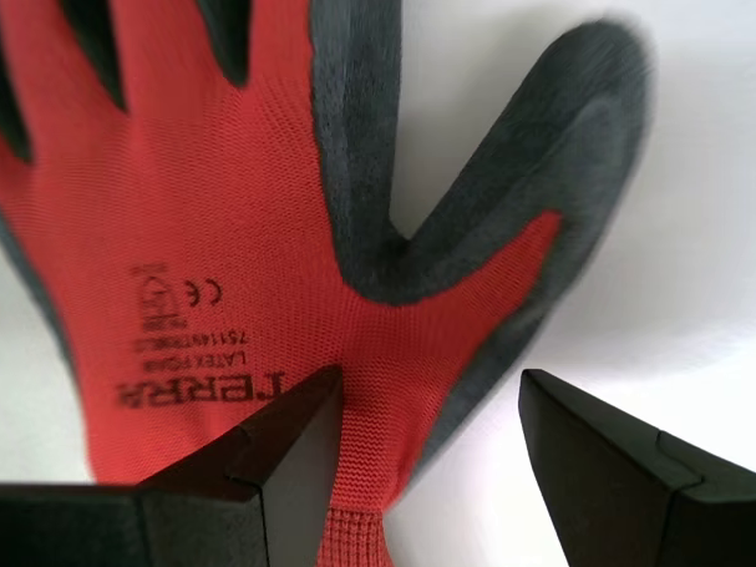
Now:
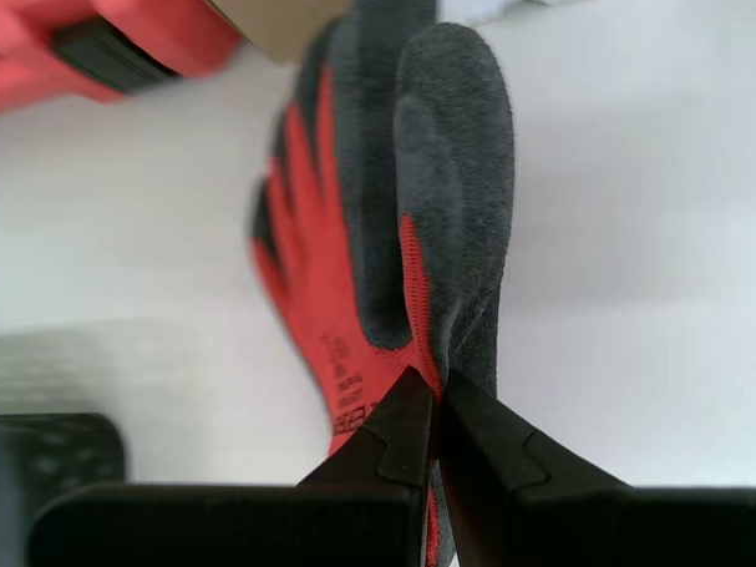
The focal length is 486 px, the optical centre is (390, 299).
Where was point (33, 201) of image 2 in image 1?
out of view
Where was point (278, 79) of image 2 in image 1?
out of view
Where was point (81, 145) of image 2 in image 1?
out of view
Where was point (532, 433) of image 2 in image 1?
on the gripper
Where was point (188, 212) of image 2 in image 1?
out of view
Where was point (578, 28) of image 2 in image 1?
out of view
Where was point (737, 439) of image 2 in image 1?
[684, 246]
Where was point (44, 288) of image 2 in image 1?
out of view
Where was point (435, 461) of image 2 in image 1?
on the gripper
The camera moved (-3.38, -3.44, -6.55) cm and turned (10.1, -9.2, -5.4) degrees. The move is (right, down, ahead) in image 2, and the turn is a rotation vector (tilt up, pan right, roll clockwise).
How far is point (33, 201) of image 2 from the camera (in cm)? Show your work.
Match in image 1: out of view, so can't triangulate
Depth ≈ 25.7 cm
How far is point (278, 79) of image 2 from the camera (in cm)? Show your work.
Match in image 1: out of view, so can't triangulate
Depth ≈ 21.7 cm
